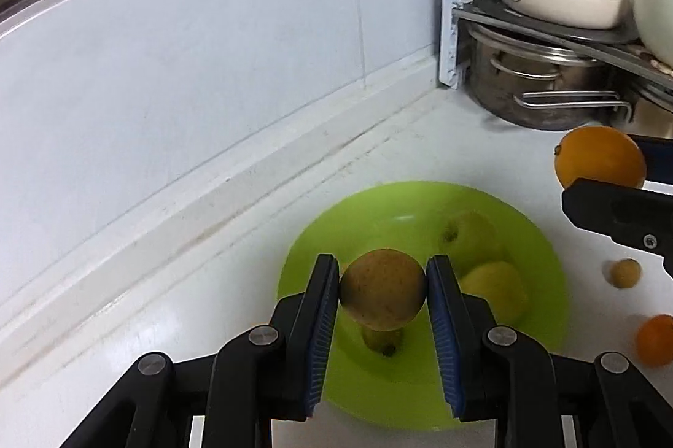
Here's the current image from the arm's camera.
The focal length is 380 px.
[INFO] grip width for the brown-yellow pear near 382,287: 2.7 centimeters
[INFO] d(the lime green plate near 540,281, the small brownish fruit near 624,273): 7.9 centimeters
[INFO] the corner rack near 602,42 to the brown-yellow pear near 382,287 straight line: 38.4 centimeters
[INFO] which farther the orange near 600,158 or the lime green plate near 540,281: the lime green plate
